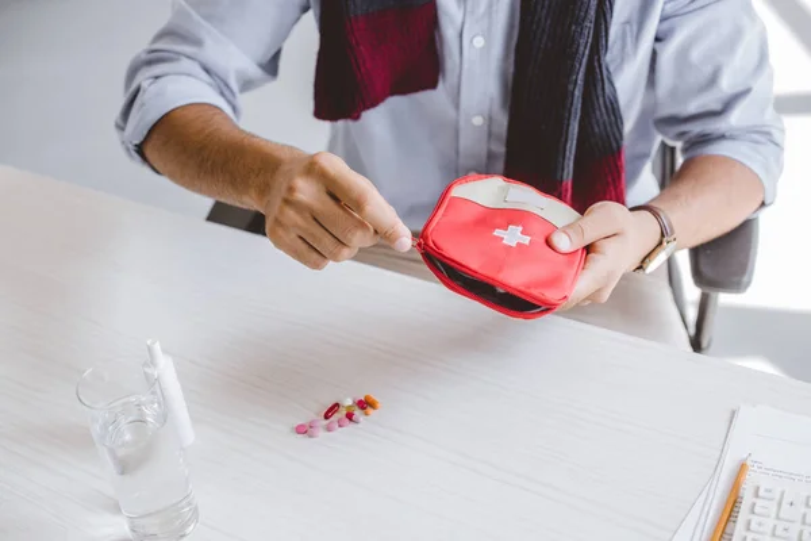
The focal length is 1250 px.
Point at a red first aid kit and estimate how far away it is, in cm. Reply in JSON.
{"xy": [500, 245], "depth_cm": 104.9}
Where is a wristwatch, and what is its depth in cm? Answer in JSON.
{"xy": [664, 242], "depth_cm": 122.8}
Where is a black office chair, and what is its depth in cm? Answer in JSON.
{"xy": [704, 261], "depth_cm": 124.0}
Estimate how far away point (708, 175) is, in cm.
129.0
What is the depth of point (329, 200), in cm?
109.2
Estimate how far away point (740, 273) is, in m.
1.219
